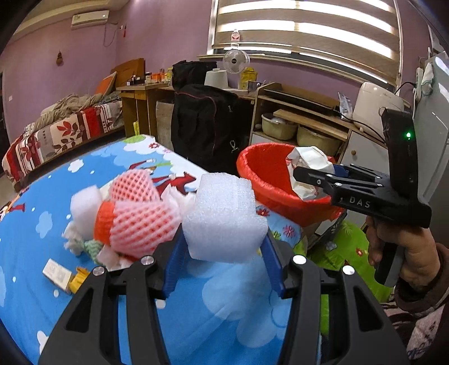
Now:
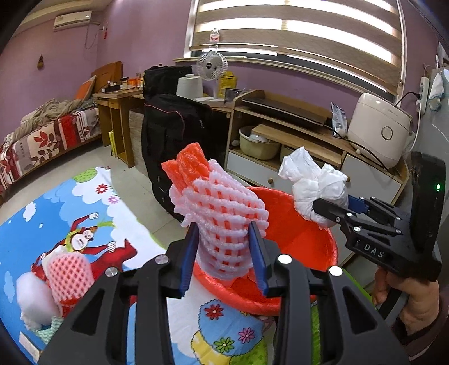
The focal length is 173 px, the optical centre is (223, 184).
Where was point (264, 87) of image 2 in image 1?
[281, 80]
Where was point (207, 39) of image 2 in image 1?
[228, 38]
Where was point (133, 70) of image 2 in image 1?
[155, 66]
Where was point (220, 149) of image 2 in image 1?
[245, 133]
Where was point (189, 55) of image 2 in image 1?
[211, 53]
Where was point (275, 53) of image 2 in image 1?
[289, 52]
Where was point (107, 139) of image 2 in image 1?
[130, 130]
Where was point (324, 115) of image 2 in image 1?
[333, 104]
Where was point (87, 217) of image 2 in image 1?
[145, 161]
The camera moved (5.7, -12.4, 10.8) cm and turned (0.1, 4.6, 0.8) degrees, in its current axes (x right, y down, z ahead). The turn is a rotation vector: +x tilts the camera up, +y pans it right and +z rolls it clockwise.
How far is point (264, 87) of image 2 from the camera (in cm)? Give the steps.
Match in image 1: (281, 80)
Lens distortion: too large to triangulate
Depth ≈ 84.8 cm
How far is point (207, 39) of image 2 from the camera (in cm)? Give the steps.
Match in image 1: (228, 38)
Lens distortion: too large to triangulate
Depth ≈ 91.5 cm
